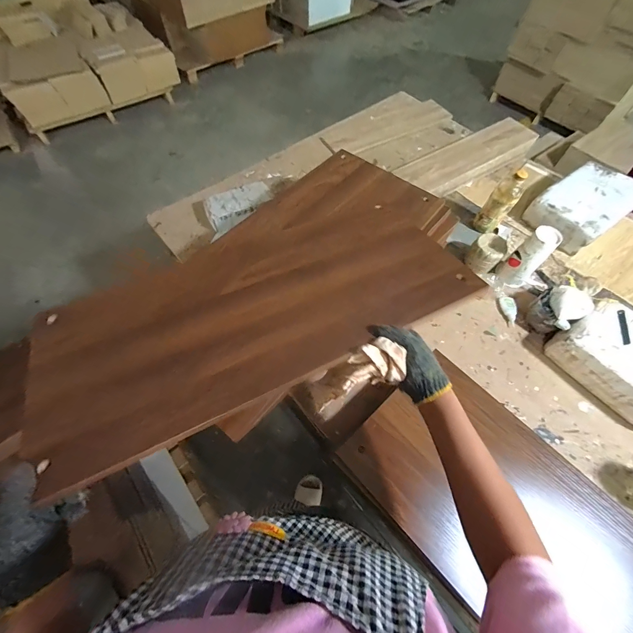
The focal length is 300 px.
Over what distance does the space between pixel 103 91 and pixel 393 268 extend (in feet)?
8.226

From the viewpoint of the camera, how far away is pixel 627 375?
64.6 cm

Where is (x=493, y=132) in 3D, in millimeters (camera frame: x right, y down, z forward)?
(618, -642, 1044)

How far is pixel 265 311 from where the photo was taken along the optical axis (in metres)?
0.495

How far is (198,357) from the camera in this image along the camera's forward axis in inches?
17.53

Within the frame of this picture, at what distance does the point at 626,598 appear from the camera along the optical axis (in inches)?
19.75

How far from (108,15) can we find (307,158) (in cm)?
202.2

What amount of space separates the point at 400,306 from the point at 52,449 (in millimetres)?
532

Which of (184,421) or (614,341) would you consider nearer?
(184,421)

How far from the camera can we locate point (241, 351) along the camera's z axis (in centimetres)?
44.9

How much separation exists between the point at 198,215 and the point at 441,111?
3.482 ft

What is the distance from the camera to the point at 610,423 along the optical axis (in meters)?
0.704

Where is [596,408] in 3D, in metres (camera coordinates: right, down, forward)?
(0.663, 0.217, 0.708)

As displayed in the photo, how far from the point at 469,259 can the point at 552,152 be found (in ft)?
6.837

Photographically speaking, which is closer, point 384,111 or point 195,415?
point 195,415

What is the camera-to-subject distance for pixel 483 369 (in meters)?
0.741

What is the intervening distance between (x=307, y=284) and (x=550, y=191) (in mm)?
872

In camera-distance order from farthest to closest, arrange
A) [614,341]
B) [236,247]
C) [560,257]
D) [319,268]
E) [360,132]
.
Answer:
1. [360,132]
2. [560,257]
3. [614,341]
4. [236,247]
5. [319,268]

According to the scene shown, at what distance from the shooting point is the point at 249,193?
88.5 centimetres

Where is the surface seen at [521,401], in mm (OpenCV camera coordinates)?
(482, 200, 703)

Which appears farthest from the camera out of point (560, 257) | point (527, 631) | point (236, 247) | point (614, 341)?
point (560, 257)

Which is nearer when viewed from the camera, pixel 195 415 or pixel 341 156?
pixel 195 415

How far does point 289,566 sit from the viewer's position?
242 mm
